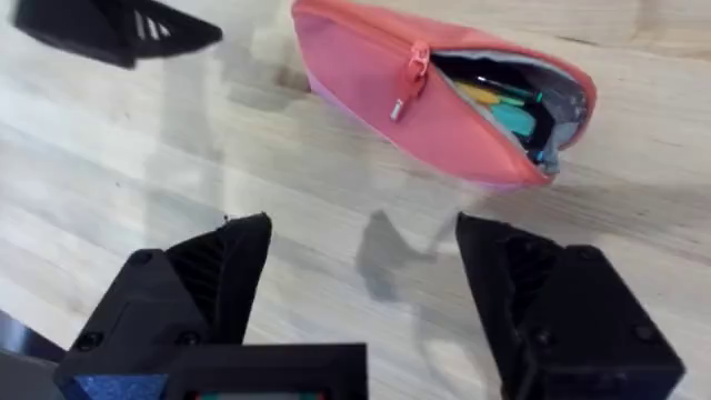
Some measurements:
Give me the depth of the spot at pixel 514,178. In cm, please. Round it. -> Roughly 25 cm from the viewpoint.
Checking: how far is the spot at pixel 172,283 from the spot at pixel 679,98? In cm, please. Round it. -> That's roughly 34 cm.
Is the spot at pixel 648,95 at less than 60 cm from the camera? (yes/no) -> Yes
